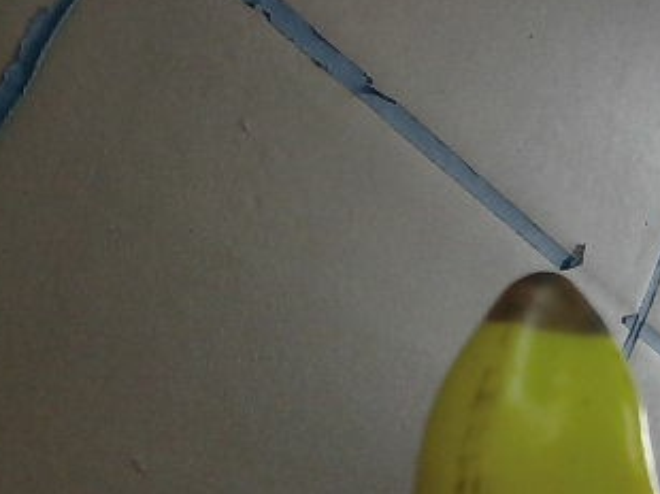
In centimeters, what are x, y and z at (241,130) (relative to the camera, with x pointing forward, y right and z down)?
(35.5, -3.1, -4.1)

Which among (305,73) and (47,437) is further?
(305,73)

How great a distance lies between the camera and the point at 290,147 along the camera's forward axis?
1.219 ft

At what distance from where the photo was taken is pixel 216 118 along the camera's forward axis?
0.346 meters

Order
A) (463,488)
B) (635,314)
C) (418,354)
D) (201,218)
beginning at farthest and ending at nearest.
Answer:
(635,314), (418,354), (201,218), (463,488)

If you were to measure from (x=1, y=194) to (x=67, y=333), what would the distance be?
0.167 ft

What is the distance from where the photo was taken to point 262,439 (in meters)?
0.391

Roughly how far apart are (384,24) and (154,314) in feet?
0.475

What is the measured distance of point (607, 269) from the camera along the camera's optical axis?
1.765 ft

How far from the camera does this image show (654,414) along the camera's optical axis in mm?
606

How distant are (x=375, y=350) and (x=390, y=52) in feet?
0.414

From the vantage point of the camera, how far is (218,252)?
1.177ft

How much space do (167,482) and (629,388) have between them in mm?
255

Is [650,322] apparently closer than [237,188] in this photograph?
No

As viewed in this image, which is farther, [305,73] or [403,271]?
[403,271]

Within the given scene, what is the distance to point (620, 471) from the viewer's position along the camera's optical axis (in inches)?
5.32

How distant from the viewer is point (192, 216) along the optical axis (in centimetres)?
34.9

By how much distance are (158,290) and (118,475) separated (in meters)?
0.065

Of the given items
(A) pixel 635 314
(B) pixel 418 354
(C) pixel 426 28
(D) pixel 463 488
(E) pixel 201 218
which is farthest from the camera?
(A) pixel 635 314

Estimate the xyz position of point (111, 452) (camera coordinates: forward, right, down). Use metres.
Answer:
(0.347, -0.074, 0.070)

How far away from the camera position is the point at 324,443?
1.362 feet

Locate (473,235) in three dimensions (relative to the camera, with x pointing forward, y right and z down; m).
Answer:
(0.454, 0.066, -0.005)

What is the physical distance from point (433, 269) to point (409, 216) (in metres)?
0.031
